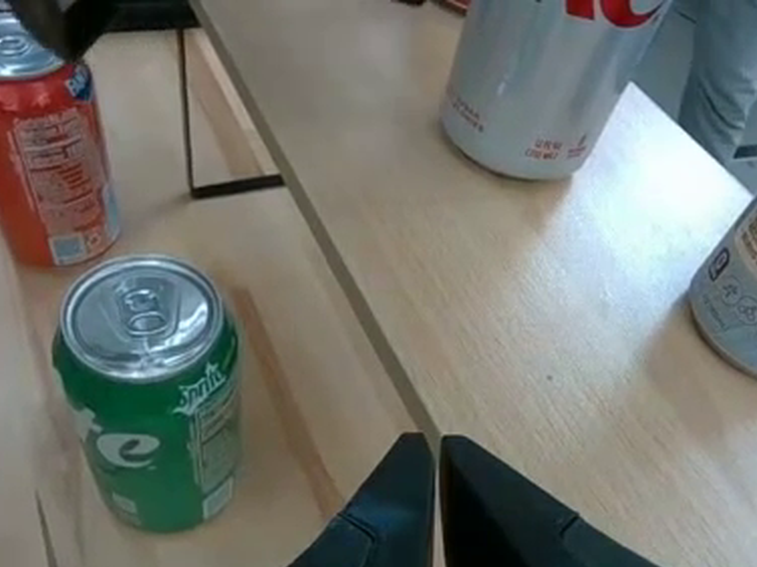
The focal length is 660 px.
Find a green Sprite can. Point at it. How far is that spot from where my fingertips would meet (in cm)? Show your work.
Where the fingertips would meet: pixel (448, 466), depth ≈ 10.9 cm
Green Sprite can: pixel (145, 340), depth ≈ 21.4 cm
Ahead = object depth - fingertip depth = 21.4 - 10.9 = 10.5 cm
Right of the fingertips ≈ -8.9 cm
Down from the fingertips ≈ -2.3 cm
Straight-line distance = √(ahead² + right² + down²) = √(10.5² + (-8.9)² + (-2.3)²) = 14.0 cm
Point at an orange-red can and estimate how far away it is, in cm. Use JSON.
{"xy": [21, 93], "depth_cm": 29.0}
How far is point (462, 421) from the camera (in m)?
0.192
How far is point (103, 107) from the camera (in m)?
0.474
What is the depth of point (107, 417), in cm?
21.6
